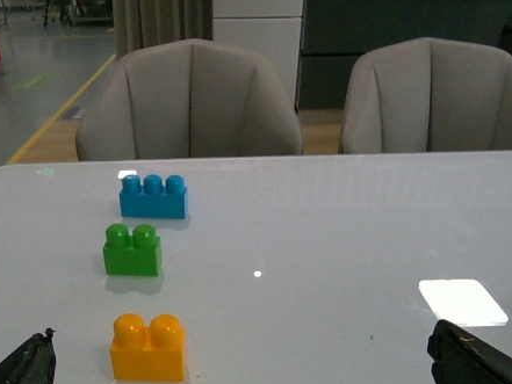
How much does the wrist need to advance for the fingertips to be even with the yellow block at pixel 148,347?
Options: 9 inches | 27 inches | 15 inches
9 inches
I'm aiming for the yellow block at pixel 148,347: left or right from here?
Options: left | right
left
